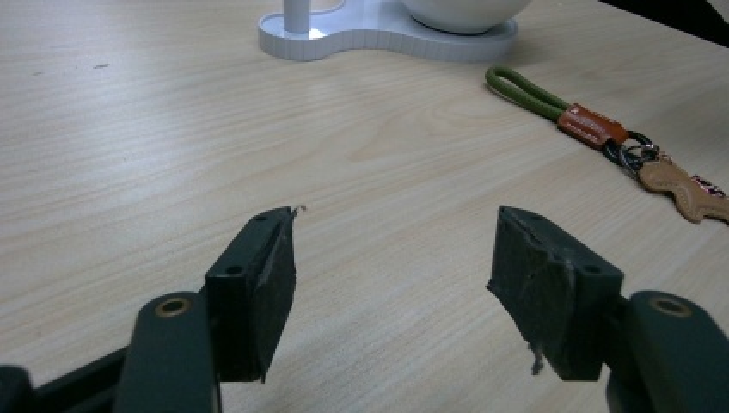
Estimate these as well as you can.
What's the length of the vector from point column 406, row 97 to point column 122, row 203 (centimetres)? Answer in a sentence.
The distance of point column 406, row 97 from point column 122, row 203 is about 17.9 cm.
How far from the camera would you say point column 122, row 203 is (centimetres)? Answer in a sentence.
The depth of point column 122, row 203 is 15.8 cm.
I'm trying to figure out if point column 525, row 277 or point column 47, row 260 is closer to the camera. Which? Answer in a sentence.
Of point column 525, row 277 and point column 47, row 260, the one in front from the camera's view is point column 525, row 277.
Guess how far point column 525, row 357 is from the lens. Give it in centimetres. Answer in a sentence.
Measured from the camera, point column 525, row 357 is 13.2 cm away.
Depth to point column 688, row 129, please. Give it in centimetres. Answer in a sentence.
Point column 688, row 129 is at a depth of 27.7 cm.
